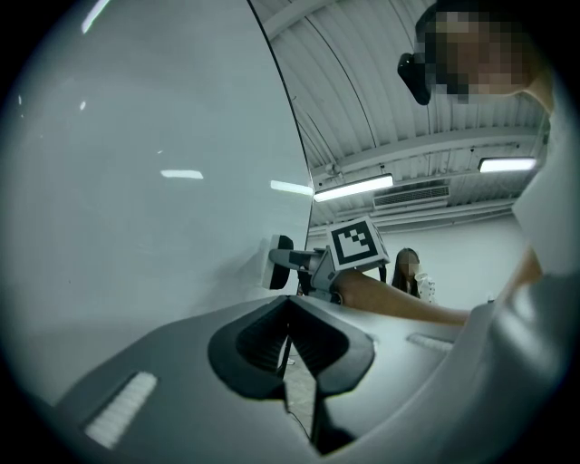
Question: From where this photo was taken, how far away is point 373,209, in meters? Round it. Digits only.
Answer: 2.1

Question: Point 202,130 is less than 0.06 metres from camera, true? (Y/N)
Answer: N.

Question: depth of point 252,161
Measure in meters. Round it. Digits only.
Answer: 0.2

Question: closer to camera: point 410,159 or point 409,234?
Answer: point 410,159

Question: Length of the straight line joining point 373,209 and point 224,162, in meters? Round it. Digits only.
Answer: 2.4

